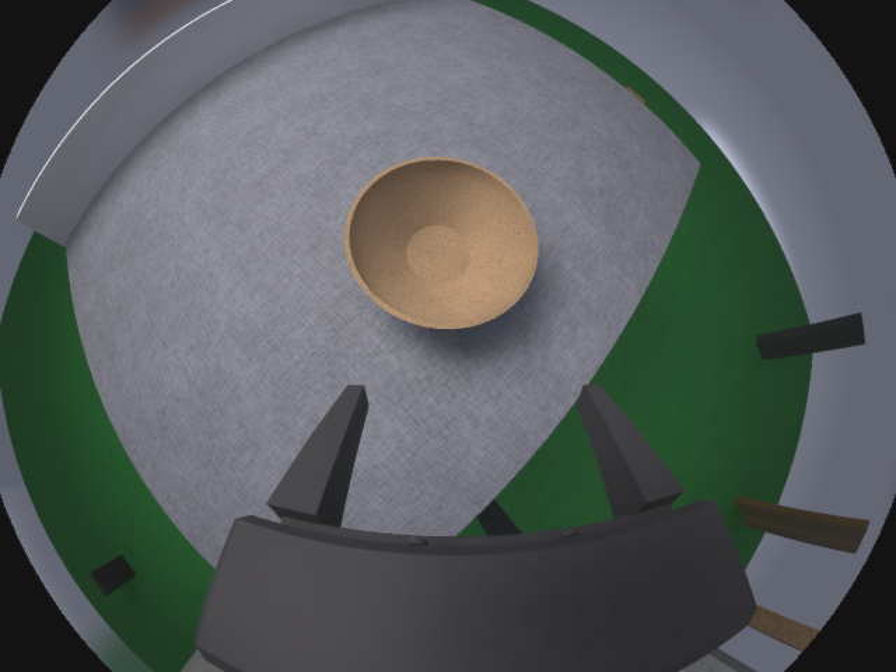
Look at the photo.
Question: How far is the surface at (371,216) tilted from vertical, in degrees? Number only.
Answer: 42

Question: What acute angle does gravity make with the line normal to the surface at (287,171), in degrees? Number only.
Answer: 0

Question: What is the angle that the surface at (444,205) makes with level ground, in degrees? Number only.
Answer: 37

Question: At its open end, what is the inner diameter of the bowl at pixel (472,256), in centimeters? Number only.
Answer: 16.1

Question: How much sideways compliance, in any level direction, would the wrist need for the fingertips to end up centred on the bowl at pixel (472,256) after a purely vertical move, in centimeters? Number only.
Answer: 13.0

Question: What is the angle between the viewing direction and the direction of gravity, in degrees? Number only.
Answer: 12

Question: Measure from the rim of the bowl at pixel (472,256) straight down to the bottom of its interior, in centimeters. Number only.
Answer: 4.8

